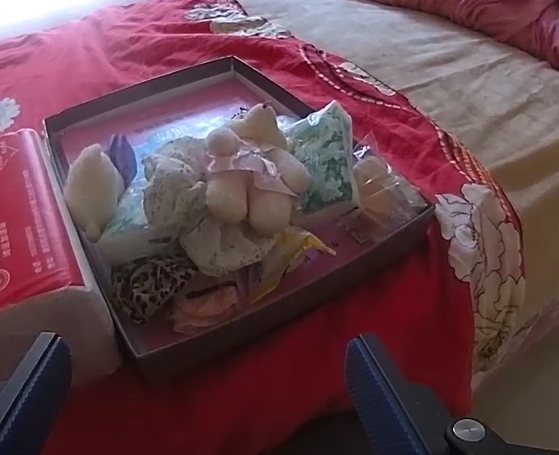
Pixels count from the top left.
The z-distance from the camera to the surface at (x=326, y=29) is 629 mm.
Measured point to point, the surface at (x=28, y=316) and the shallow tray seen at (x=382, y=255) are 218 mm apart.
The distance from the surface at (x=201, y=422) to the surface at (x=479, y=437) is 192 mm.
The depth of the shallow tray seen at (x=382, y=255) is 296 mm.
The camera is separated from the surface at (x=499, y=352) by 347 mm.
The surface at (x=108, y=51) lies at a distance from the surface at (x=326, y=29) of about 323 mm.
